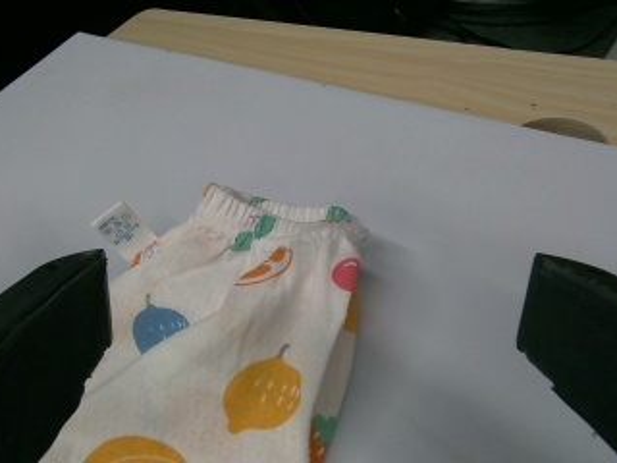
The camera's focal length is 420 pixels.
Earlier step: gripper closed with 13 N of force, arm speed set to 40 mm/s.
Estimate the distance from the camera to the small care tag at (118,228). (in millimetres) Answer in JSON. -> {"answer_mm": 211}
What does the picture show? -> A white garment with a colourful fruit print and a gathered edge lies on a white surface between two black gripper jaws.
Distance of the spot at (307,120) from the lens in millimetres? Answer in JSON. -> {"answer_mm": 282}
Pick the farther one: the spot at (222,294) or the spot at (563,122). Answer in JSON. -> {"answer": "spot at (563,122)"}
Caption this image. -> Fruit-print garment between gripper jaws
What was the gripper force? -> 13 N
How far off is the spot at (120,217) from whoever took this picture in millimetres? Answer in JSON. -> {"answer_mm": 208}
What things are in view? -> Fruit-print garment, white tag, white board, wooden surface, black gripper jaws
